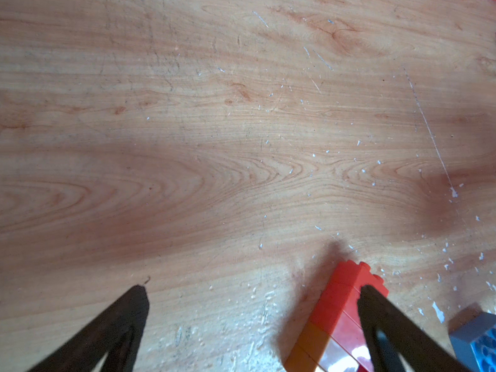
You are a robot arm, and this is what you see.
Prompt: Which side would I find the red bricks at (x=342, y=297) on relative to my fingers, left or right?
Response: right

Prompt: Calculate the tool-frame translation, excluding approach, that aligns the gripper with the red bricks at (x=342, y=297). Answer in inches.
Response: 2.9 to the right, 2.8 down

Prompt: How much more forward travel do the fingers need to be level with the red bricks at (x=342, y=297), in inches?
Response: 1.9

